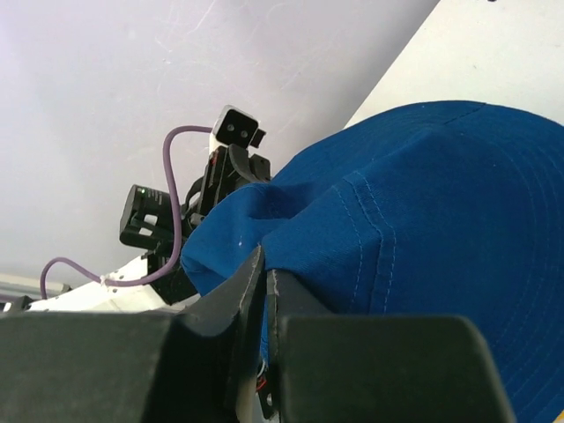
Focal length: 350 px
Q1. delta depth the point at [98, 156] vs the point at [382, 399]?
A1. 634 mm

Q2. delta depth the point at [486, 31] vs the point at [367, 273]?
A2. 400 mm

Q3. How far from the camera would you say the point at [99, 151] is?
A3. 658 mm

